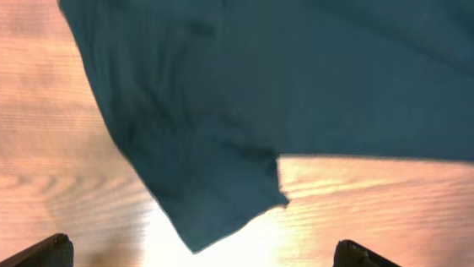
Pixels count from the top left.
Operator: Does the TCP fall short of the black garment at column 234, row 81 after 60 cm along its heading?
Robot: No.
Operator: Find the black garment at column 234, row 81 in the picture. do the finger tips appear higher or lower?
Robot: Lower.
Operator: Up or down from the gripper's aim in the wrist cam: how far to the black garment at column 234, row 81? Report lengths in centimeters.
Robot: Up by 0.4 cm.
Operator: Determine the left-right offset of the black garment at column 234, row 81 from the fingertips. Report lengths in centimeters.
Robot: Right by 3.6 cm.
